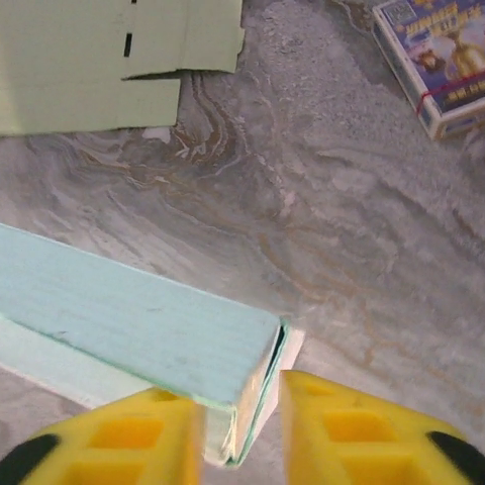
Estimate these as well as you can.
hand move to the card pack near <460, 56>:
Right: 120mm, up: 73mm, forward: 165mm.
